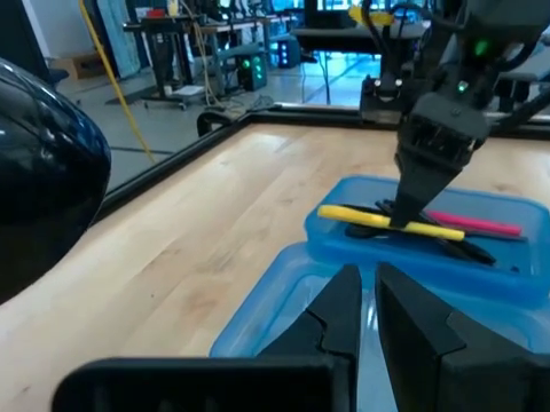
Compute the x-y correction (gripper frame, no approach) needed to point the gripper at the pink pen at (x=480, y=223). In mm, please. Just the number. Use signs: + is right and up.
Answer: (148, -91)
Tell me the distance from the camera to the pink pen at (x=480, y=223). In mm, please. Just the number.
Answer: 387
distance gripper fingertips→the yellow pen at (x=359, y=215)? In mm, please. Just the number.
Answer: 246
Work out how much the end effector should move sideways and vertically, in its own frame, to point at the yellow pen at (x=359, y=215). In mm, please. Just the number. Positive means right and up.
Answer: (18, -71)
